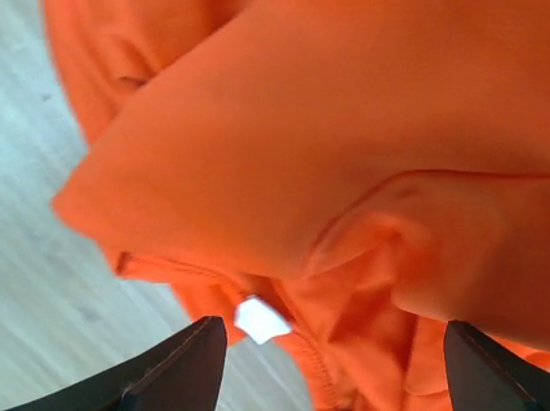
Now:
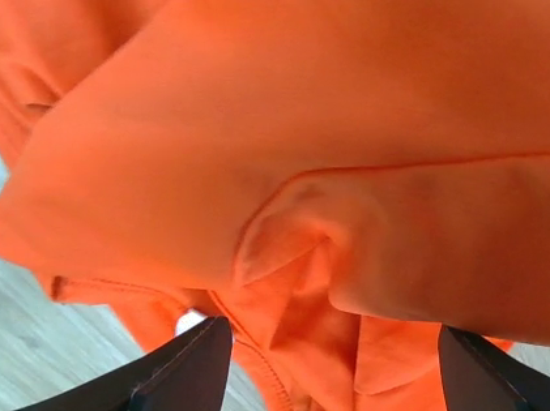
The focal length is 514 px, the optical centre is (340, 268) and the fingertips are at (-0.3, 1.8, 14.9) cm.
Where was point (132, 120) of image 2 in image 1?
[224, 104]
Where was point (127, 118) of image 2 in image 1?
[219, 101]
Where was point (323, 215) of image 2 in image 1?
[409, 217]
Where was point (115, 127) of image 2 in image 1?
[206, 109]
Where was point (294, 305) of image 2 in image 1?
[356, 301]
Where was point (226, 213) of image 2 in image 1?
[310, 205]
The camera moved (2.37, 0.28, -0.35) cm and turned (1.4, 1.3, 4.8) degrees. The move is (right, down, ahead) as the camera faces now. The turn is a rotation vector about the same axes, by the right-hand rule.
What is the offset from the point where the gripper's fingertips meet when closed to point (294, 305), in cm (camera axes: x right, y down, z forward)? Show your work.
Match in image 1: (356, 301)
Lens distortion: small
With the camera's turn undone = (356, 301) rotated by (-1.4, -1.3, -4.8) degrees = (348, 313)
Shift in x = 348 − 294 = 54 px
Pixels from centre = 348 − 340 = 8 px
Depth = (focal length × move right − pixels from centre × move ahead) / shift = (514 × 2.37 − 8 × (-0.35)) / 54 = (1218.18 − (-2.8)) / 54 = 1220.98 / 54 = 22.6 cm
Right of the camera = (x − centre x) × depth / focal length = (294 − 340) × 22.6 / 514 = -2.0 cm
Down from the camera = (y − centre y) × depth / focal length = (305 − 268) × 22.6 / 514 = 1.6 cm
From the fingertips = (right, down, depth) − fingertips = (-2.0, 1.6, 22.6) − (-0.3, 1.8, 14.9) = (-1.7, -0.2, 7.7) cm
Is that point where the fingertips would close? no
